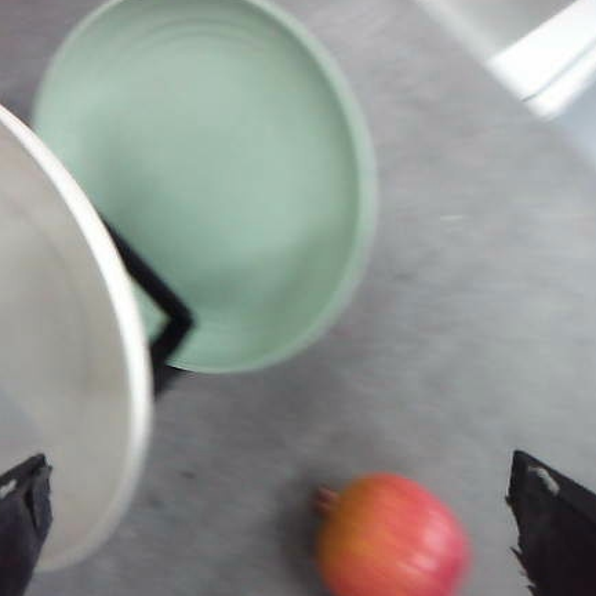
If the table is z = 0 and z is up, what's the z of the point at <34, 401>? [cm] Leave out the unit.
8.3
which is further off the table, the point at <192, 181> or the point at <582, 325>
point at <192, 181>
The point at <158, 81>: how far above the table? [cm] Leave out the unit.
11.4
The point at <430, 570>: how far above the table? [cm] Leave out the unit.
6.7
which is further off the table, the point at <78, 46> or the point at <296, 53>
point at <296, 53>
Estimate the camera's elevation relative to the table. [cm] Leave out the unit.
35.8
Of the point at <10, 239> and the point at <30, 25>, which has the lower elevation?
point at <30, 25>
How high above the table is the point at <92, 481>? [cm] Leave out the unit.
10.2
